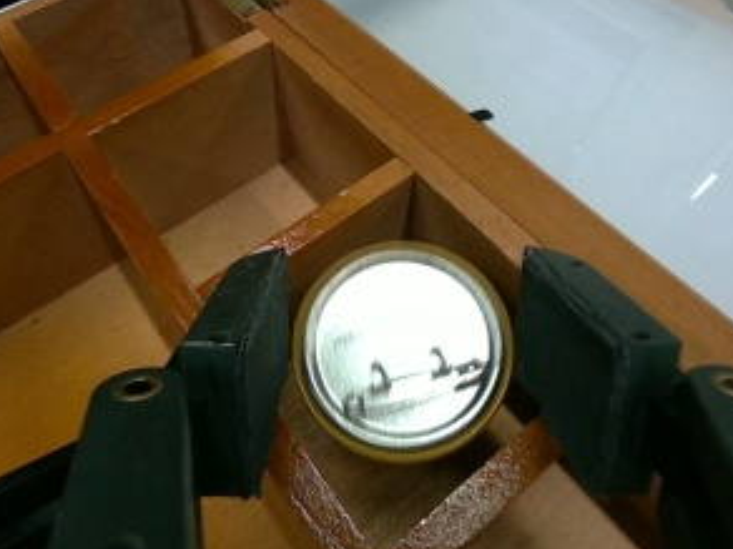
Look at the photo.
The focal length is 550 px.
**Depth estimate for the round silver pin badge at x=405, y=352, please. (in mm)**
90 mm

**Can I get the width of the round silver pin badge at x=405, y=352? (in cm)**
3.7 cm

